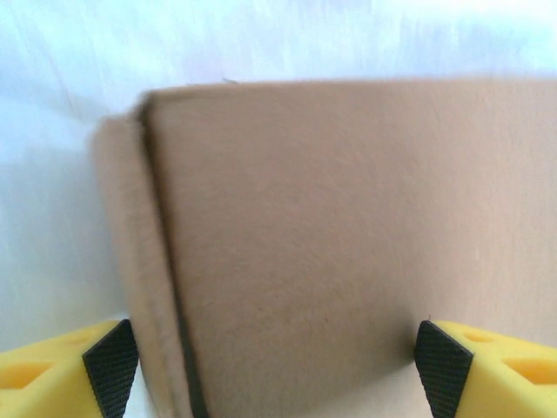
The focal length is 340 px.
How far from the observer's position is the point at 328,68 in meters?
0.14

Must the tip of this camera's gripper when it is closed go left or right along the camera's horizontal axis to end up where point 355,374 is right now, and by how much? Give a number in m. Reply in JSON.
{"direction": "right", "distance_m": 0.022}

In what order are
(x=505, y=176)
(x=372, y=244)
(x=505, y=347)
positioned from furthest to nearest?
1. (x=505, y=176)
2. (x=372, y=244)
3. (x=505, y=347)

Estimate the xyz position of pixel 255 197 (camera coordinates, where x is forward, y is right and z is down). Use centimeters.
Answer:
(8.2, -0.4, -0.3)

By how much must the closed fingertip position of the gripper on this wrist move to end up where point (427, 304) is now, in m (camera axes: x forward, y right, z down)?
(0.012, 0.047, -0.006)

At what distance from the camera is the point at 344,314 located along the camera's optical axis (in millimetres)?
92

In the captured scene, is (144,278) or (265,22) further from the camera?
(265,22)

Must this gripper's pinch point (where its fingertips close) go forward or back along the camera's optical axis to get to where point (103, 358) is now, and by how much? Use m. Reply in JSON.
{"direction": "back", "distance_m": 0.017}

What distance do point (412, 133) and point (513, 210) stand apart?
5.6cm

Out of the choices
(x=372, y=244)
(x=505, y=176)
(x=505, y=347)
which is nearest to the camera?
(x=505, y=347)

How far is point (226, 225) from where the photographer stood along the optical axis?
0.262ft

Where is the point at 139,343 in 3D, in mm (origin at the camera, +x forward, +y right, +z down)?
(92, -36, 36)

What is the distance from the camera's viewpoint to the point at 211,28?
4.41 inches

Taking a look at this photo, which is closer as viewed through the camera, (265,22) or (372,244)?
(372,244)

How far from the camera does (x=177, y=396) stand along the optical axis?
81 millimetres

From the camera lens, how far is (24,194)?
0.09 m

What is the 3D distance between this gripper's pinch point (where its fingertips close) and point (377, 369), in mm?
31

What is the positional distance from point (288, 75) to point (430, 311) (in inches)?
3.76

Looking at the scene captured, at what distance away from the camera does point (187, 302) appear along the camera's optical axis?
7.8 cm

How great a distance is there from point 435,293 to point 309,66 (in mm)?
94

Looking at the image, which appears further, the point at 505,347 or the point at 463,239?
the point at 463,239

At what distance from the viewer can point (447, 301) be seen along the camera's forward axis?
0.11 meters

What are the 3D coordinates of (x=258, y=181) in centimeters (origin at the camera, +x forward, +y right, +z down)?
(8.2, -0.4, -0.7)

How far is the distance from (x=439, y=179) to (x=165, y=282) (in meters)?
0.08

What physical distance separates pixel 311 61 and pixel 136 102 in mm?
70

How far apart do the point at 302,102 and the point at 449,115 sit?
0.05 metres

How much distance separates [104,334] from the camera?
7.9cm
